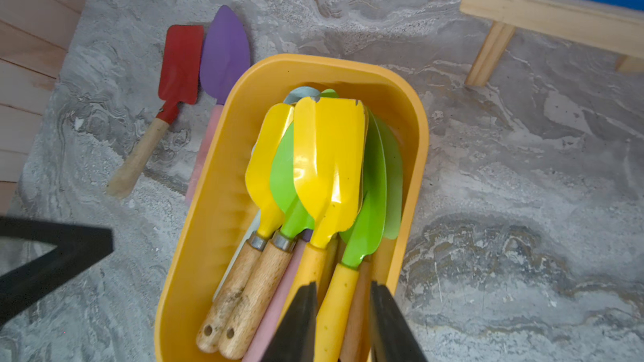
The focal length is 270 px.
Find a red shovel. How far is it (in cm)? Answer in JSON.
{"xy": [179, 83], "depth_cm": 33.3}
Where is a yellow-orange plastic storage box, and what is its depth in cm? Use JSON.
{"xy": [221, 211], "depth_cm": 23.6}
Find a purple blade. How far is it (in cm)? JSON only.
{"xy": [224, 63], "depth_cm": 31.1}
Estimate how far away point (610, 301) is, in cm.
17.3
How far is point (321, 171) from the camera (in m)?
0.191
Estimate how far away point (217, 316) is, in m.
0.209
